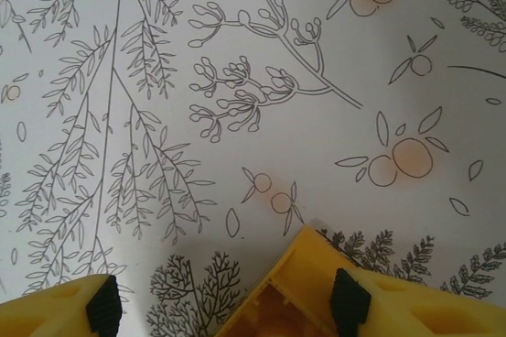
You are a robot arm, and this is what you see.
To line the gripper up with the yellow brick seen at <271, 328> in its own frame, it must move 0.7 cm down.
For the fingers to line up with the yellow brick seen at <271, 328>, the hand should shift 1.1 cm to the right.
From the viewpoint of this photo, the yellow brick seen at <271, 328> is 9.0 cm away.
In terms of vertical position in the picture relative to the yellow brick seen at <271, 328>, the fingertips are further up.
